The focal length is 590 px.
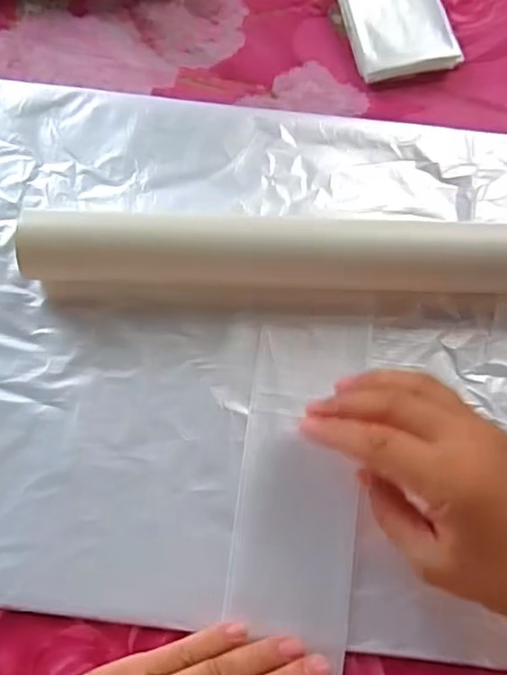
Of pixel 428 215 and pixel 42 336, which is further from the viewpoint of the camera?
pixel 428 215

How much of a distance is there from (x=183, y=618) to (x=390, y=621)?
0.340 ft

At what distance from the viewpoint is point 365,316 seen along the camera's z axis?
34.4cm

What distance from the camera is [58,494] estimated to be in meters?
0.299

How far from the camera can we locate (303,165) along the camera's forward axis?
364mm

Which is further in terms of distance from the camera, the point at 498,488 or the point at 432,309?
the point at 432,309

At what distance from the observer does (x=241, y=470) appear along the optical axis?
0.315 metres

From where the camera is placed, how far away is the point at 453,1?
1.349ft

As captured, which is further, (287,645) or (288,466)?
(288,466)

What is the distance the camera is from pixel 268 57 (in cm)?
38.7

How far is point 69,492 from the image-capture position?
0.300 metres

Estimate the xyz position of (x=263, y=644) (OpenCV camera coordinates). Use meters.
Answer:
(0.004, 0.145, 0.276)

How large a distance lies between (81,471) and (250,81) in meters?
0.264

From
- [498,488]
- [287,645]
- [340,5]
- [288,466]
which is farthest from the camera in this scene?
[340,5]

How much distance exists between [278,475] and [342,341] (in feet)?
0.277

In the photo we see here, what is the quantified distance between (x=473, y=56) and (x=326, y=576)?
34.1 cm

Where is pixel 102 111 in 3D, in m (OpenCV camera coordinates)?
(-0.095, -0.142, 0.365)

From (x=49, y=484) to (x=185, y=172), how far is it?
0.198m

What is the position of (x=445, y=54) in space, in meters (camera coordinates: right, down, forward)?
(0.122, -0.181, 0.385)

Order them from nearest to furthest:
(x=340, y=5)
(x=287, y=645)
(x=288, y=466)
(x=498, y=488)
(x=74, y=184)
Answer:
(x=498, y=488) < (x=287, y=645) < (x=288, y=466) < (x=74, y=184) < (x=340, y=5)

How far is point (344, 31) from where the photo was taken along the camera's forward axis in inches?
15.60

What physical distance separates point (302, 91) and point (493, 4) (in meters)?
0.150

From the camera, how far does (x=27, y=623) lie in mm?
292
